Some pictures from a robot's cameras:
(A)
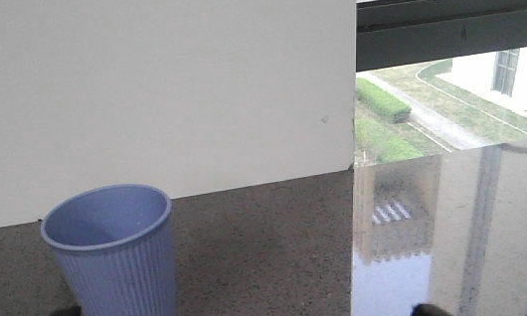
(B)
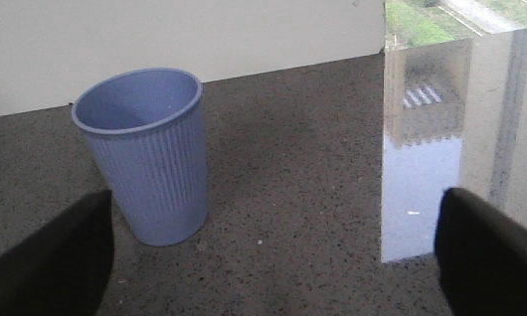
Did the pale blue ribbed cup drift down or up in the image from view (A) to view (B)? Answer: up
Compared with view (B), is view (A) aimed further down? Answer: no
